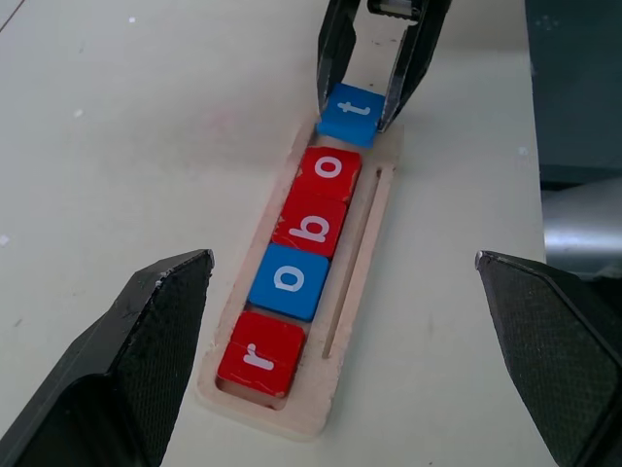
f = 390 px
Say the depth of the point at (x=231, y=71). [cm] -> 25.4
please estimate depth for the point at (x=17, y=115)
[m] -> 0.249
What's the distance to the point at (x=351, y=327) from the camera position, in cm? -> 17.3
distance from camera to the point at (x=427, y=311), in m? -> 0.178
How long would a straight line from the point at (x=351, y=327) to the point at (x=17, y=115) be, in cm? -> 25.3
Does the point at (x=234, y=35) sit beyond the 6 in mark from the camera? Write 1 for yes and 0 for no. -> 1
